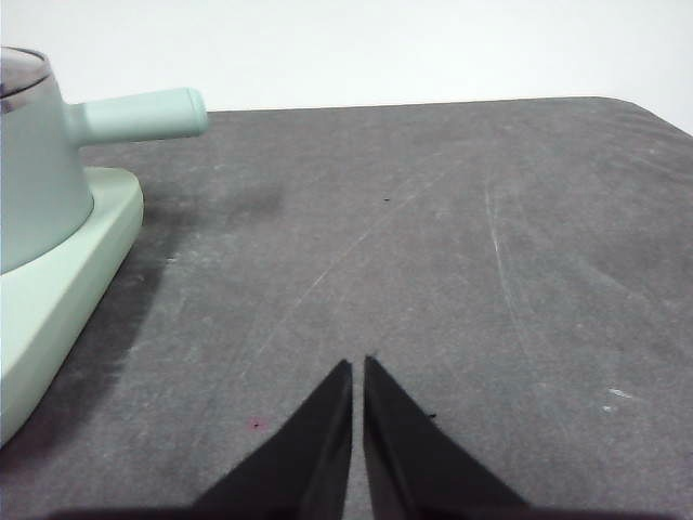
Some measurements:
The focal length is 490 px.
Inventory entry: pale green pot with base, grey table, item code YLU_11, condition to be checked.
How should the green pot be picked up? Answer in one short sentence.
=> Hold it firmly by its handle and keep it level.
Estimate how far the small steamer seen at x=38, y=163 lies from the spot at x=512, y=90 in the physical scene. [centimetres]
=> About 62.0 cm
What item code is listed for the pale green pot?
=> YLU_11
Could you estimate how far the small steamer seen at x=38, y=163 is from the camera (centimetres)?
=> About 27.0 cm
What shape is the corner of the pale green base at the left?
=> Smoothly rounded
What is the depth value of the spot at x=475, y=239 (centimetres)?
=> About 39.7 cm
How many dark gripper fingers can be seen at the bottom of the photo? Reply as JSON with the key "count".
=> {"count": 2}
